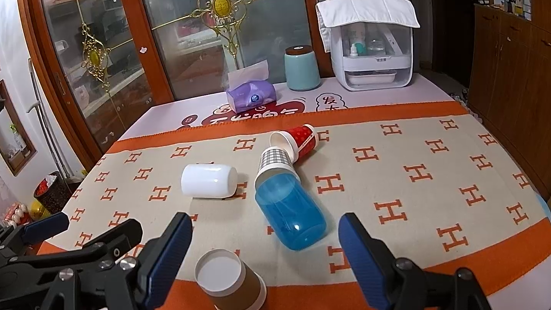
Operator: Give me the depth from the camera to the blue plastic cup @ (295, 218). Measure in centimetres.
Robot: 29.8 cm
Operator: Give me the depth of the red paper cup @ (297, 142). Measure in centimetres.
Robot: 43.2 cm
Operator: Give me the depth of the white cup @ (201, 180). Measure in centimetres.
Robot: 40.3 cm
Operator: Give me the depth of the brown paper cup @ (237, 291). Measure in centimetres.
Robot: 21.2 cm
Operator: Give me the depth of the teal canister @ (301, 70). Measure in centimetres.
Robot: 70.7 cm
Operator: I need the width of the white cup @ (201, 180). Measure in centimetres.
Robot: 6.1 cm
